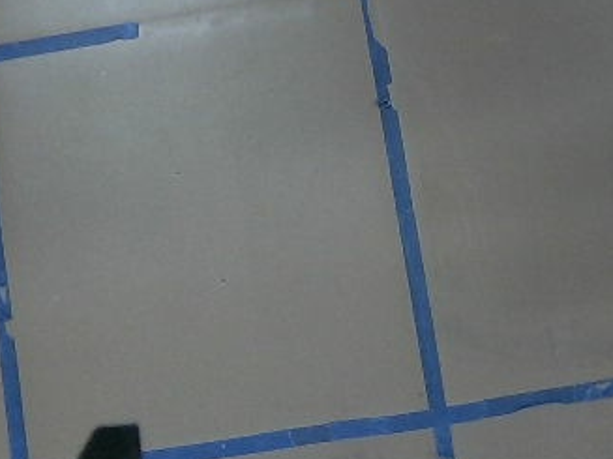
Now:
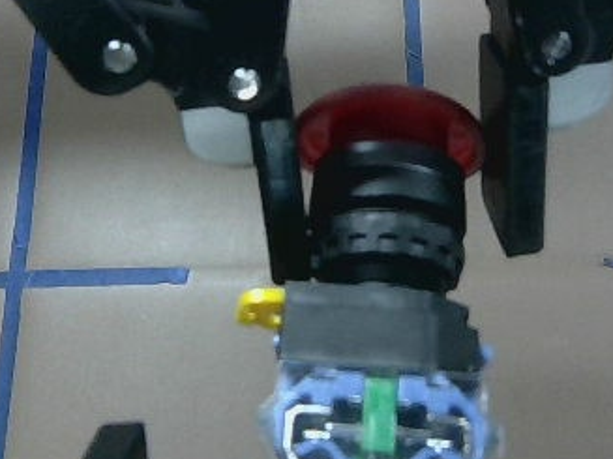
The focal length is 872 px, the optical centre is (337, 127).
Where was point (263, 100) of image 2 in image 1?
moved
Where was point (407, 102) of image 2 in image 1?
moved
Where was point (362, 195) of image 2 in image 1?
moved
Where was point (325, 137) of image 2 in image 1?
moved
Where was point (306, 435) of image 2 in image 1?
moved
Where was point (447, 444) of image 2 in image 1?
moved
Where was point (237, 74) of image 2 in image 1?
moved
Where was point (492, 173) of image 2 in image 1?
moved
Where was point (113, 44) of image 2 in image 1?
moved
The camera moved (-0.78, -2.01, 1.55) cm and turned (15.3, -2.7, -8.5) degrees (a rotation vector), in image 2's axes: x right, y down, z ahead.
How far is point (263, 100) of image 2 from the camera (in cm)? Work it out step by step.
Same point in image 1: it moved, so can't triangulate
Depth ~ 16.5 cm
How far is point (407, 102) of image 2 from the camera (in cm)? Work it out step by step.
Same point in image 1: it moved, so can't triangulate
Depth ~ 19.0 cm
